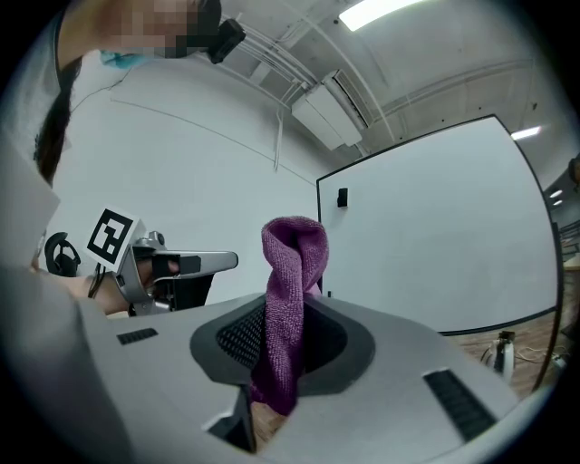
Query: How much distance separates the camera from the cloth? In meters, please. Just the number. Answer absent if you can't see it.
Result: 0.077
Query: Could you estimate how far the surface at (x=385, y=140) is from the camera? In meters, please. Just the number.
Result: 2.188
